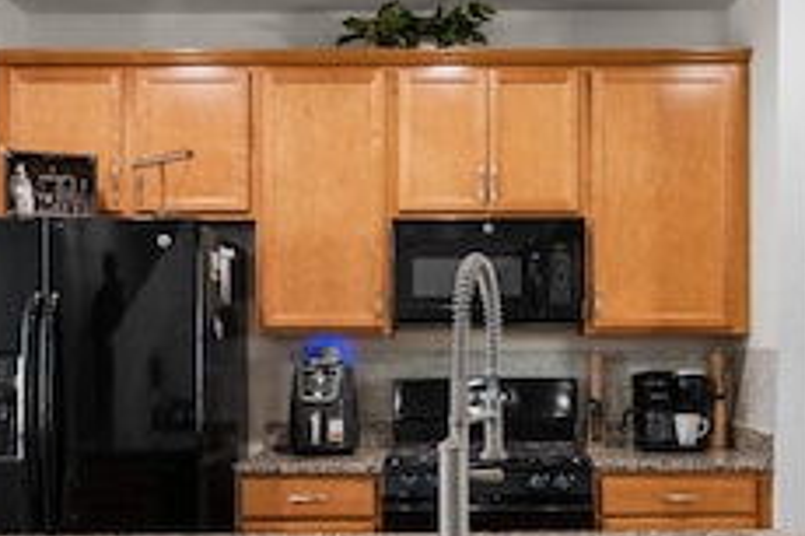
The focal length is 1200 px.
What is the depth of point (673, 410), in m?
4.191
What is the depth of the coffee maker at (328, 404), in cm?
411.3
